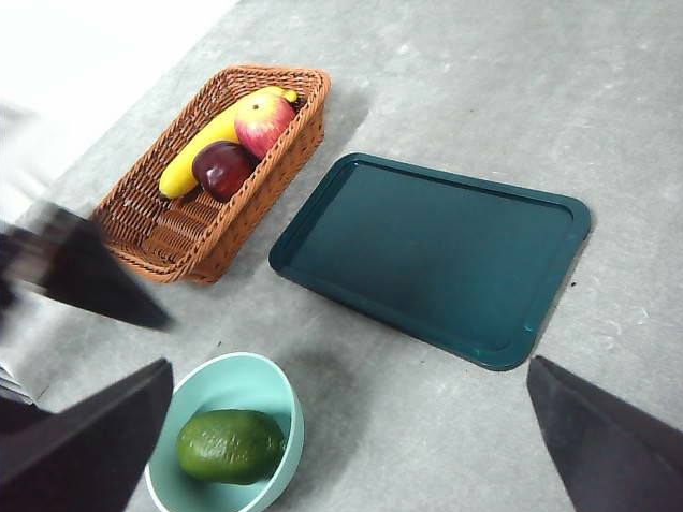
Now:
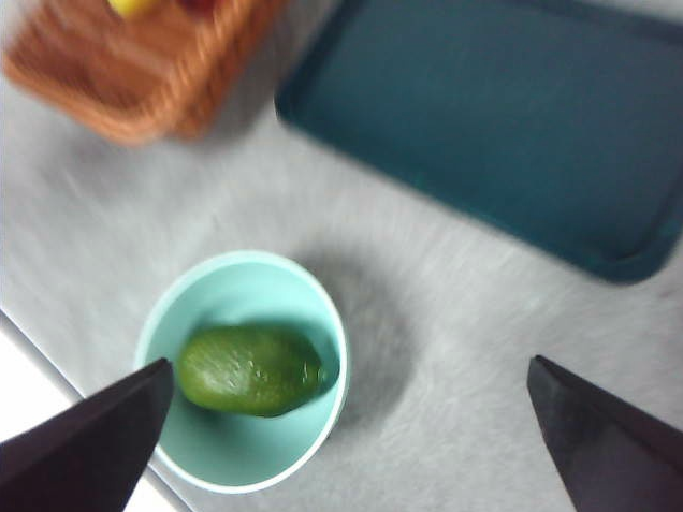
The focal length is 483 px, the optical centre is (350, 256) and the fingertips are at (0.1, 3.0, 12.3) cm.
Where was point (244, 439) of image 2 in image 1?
[220, 505]
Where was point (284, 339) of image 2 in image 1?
[256, 416]
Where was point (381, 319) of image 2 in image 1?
[334, 408]
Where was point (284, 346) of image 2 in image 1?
[255, 420]
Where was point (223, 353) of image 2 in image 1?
[210, 426]
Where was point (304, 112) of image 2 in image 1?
[289, 261]
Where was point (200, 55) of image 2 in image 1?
[217, 221]
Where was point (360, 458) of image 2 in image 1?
out of view
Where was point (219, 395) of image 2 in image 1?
[203, 458]
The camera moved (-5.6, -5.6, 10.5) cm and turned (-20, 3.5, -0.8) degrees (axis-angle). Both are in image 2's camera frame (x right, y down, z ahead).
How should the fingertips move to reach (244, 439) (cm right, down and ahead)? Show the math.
Same point in image 1: (220, 505)
Lens distortion: small
Without the rotation = (220, 505) rotated by (20, -3.5, 0.8) degrees = (201, 318)
Disparity in y = 318 − 439 = -121 px
Pixels from centre = 318 − 256 = 62 px
Depth = (focal length × move down − pixels from centre × move ahead) ÷ disparity = (483 × (-5.6) − 62 × 10.5) ÷ (-121) = (-2704.8 − 651) ÷ (-121) = -3355.8 ÷ (-121) = 27.7 cm
Right of the camera = (x − centre x) × depth ÷ focal length = (244 − 350) × 27.7 ÷ 483 = -6.1 cm
Down from the camera = (y − centre y) × depth ÷ focal length = (439 − 256) × 27.7 ÷ 483 = 10.5 cm
Offset = (right, down, depth) − fingertips = (-6.1, 10.5, 27.7) − (0.1, 3.0, 12.3) = (-6.2, 7.5, 15.4) cm
Would closing now pinch that exact spot? no
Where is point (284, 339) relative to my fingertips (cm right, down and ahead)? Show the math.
Same point in image 1: (256, 416)
Lens distortion: small
Without the rotation = (256, 416) rotated by (20, -3.5, 0.8) degrees = (229, 241)
Disparity in y = 241 − 339 = -98 px
Pixels from centre = 241 − 256 = -15 px
Depth = (focal length × move down − pixels from centre × move ahead) ÷ disparity = (483 × (-5.6) − (-15) × 10.5) ÷ (-98) = (-2704.8 − (-157.5)) ÷ (-98) = -2547.3 ÷ (-98) = 26.0 cm
Right of the camera = (x − centre x) × depth ÷ focal length = (284 − 350) × 26.0 ÷ 483 = -3.6 cm
Down from the camera = (y − centre y) × depth ÷ focal length = (339 − 256) × 26.0 ÷ 483 = 4.5 cm
Offset = (right, down, depth) − fingertips = (-3.6, 4.5, 26.0) − (0.1, 3.0, 12.3) = (-3.7, 1.5, 13.7) cm
Would closing now pinch that exact spot? no
